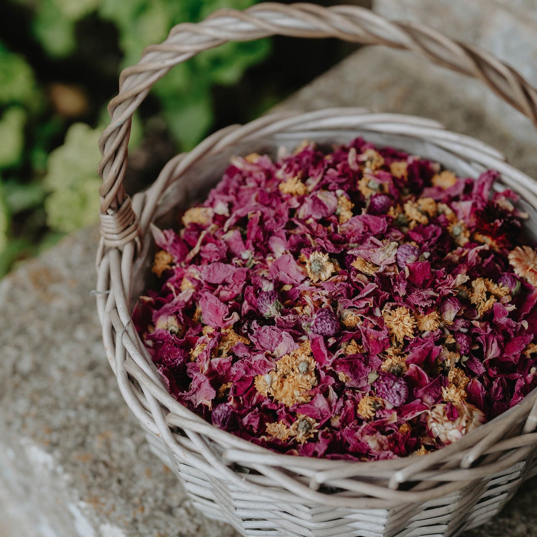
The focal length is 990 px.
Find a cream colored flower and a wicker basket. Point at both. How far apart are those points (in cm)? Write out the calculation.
Cream colored flower: at (454, 425), depth ≈ 45.7 cm
Wicker basket: at (331, 486), depth ≈ 44.0 cm
Offset in the image plane ≈ 6.2 cm
Depth offset = 45.7 - 44.0 = 1.7 cm
Distance = √(offset in the image plane² + depth offset²) = √(6.2² + 1.7²) = 6.4 cm
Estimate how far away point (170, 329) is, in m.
0.507
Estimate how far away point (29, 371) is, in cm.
62.1
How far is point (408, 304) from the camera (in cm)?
48.9
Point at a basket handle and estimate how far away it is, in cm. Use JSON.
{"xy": [351, 32], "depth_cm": 48.3}
